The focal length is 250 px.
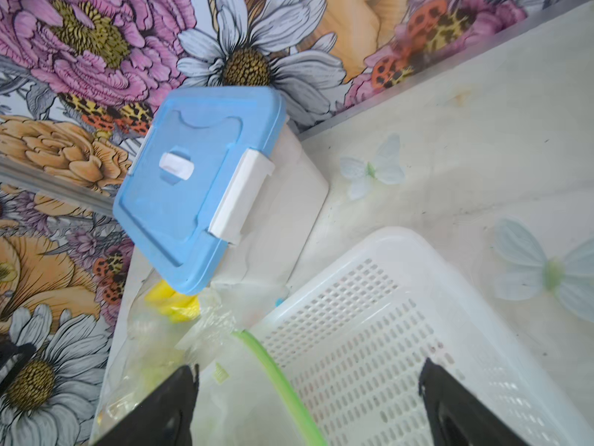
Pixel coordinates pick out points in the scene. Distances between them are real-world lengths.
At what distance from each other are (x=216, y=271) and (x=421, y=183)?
0.957 ft

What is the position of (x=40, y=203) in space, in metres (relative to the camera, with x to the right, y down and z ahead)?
(-0.662, -0.045, 0.684)

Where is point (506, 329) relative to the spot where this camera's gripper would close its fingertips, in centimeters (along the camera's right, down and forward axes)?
(14.8, 1.8, 7.8)

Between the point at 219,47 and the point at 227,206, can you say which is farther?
the point at 219,47

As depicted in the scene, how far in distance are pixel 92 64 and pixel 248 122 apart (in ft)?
1.158

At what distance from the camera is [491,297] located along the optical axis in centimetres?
25.5

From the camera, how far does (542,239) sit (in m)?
0.247

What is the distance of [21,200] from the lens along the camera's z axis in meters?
0.658

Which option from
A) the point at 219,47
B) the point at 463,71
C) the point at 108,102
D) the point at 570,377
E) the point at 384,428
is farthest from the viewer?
the point at 108,102

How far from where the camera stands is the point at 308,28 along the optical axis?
1.256ft

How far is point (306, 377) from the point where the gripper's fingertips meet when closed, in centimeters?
29.2

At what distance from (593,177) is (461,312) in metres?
0.206

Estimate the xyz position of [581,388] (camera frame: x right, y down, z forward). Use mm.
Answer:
(247, 133, 197)

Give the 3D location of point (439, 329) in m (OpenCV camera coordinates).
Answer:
(0.161, 0.112, 0.270)

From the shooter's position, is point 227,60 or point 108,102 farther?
point 108,102

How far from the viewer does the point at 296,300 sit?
0.931 ft

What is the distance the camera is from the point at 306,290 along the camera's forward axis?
28.1 centimetres

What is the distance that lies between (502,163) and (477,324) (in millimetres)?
210

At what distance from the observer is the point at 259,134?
281mm

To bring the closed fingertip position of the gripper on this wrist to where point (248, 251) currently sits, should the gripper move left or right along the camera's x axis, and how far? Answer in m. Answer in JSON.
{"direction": "left", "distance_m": 0.067}

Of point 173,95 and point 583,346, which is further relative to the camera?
point 173,95

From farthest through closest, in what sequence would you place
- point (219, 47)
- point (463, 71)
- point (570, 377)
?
1. point (219, 47)
2. point (463, 71)
3. point (570, 377)

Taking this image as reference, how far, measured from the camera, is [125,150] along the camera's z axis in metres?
0.621

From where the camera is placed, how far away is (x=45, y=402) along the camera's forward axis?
23.55 inches

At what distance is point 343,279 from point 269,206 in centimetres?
12.7

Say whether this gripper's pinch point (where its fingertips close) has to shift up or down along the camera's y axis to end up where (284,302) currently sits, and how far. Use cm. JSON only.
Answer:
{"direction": "down", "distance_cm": 3.3}

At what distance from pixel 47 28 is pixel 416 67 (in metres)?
0.572
